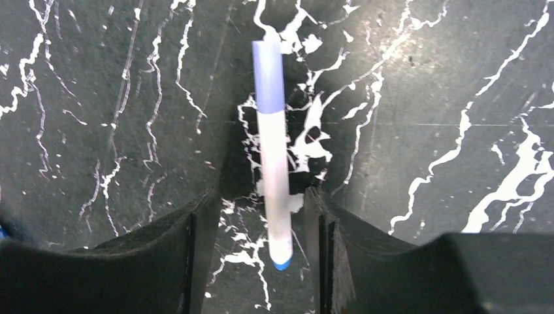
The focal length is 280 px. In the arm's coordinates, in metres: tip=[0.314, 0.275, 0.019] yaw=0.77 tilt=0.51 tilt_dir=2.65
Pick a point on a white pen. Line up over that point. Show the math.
White pen: pixel (275, 189)
Spot straight below the gripper: (261, 192)
Error right in the image ≈ 0.008 m
Error up in the image ≈ 0.004 m
Image right, in the arm's axes = (cos(yaw), sin(yaw)) = (cos(0.77), sin(0.77)) = (0.718, 0.696)
Image up, in the arm's axes = (-sin(yaw), cos(yaw)) = (-0.696, 0.718)
Move = error right × image right + error up × image up = 0.008 × (0.718, 0.696) + 0.004 × (-0.696, 0.718) = (0.003, 0.008) m
Goal = tip + move = (0.314, 0.275) + (0.003, 0.008) = (0.317, 0.283) m
Distance to move = √(0.003² + 0.008²) = 0.009 m
Already lined up (within 0.02 m)? 0.009 < 0.02, so yes
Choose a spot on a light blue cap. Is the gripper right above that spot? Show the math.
Light blue cap: pixel (268, 72)
Spot straight below the gripper: (261, 192)
Error right in the image ≈ 0.005 m
Error up in the image ≈ 0.062 m
Image right, in the arm's axes = (cos(yaw), sin(yaw)) = (cos(0.77), sin(0.77)) = (0.718, 0.696)
Image up, in the arm's axes = (-sin(yaw), cos(yaw)) = (-0.696, 0.718)
Move = error right × image right + error up × image up = 0.005 × (0.718, 0.696) + 0.062 × (-0.696, 0.718) = (-0.040, 0.048) m
Goal = tip + move = (0.314, 0.275) + (-0.040, 0.048) = (0.274, 0.323) m
Distance to move = √((-0.040)² + 0.048²) = 0.062 m
Lined up (within 0.02 m)? 0.062 ≥ 0.02, so no
